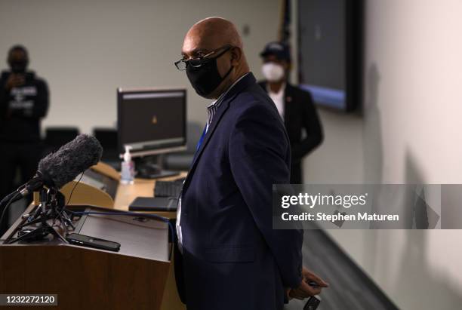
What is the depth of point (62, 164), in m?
1.751
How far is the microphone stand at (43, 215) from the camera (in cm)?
175.9
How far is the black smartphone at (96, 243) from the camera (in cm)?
165.3
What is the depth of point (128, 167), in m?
3.533
